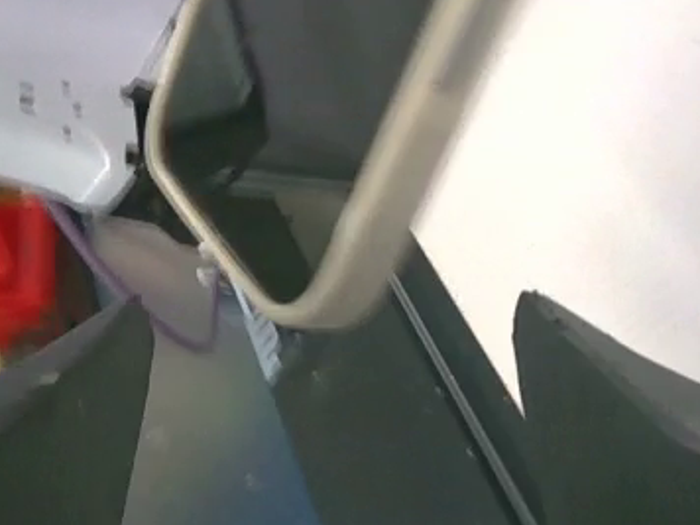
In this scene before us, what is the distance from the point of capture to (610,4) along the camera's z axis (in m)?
0.396

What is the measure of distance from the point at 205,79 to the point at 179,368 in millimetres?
548

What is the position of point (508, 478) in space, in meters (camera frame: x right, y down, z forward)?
(0.081, 0.110, 0.400)

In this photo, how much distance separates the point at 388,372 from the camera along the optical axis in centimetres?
47.2

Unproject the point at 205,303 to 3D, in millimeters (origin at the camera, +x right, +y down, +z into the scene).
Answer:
(-120, 34, 641)

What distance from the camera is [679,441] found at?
8.1 cm

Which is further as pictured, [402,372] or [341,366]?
[341,366]

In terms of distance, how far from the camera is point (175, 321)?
2.206 ft

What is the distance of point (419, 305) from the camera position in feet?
1.528

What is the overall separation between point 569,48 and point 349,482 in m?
0.289

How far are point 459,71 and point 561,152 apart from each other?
1.078ft

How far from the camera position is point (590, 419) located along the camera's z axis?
10.5 cm

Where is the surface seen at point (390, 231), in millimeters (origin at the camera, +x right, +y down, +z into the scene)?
(5, -4, 103)

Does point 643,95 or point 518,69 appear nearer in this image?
point 643,95

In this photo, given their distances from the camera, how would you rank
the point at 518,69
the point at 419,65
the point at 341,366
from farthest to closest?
the point at 341,366, the point at 518,69, the point at 419,65

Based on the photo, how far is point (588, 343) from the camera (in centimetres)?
11.5

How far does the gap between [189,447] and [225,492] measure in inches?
2.49

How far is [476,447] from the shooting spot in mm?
417

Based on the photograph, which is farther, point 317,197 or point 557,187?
point 557,187

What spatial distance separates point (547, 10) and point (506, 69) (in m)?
0.040

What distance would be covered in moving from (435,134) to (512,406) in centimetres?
33.0

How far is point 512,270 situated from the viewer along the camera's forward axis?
1.378ft

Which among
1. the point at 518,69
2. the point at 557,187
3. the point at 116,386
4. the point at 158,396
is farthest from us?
the point at 158,396
